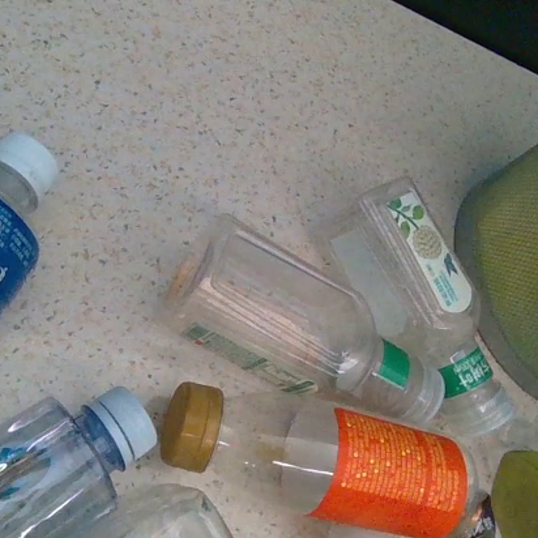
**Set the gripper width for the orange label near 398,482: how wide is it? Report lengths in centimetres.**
5.1 cm

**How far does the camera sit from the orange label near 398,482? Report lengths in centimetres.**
24.0 cm

